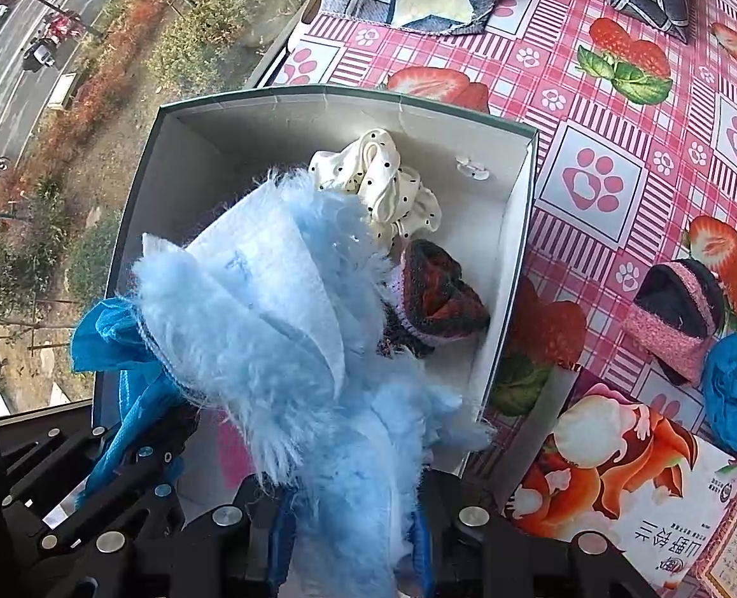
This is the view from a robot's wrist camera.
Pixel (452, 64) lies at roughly 25.5 centimeters from the camera.
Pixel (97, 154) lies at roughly 180.0 centimeters from the camera.
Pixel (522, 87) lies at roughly 24.3 centimeters from the camera.
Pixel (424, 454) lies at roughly 8.8 centimeters from the camera.
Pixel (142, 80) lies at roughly 173.6 centimeters from the camera.
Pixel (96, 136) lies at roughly 181.6 centimeters from the camera.
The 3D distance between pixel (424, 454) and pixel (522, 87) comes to 26.8 centimeters.
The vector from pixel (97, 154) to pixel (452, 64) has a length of 236.5 centimeters.
